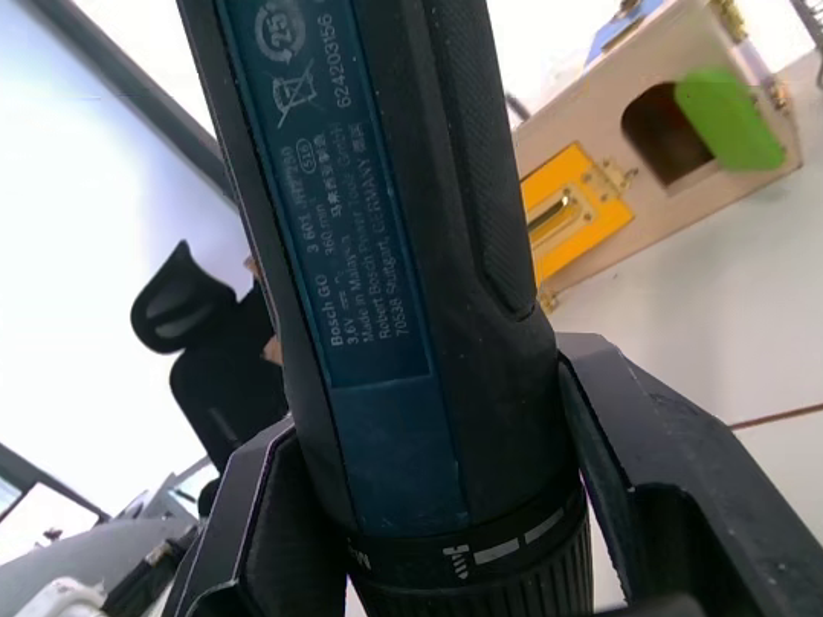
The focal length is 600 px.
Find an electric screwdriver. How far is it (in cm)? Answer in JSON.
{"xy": [361, 125], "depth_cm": 5.9}
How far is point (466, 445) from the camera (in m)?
0.067
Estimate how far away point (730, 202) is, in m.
0.409
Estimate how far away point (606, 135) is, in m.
0.387
